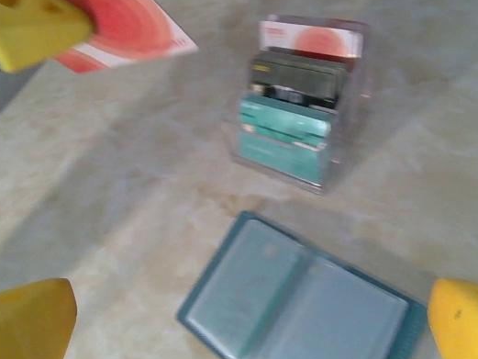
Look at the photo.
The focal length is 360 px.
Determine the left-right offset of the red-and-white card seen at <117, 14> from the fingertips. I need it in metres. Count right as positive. -0.050
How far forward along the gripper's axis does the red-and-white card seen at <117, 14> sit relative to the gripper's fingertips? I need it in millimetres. 76
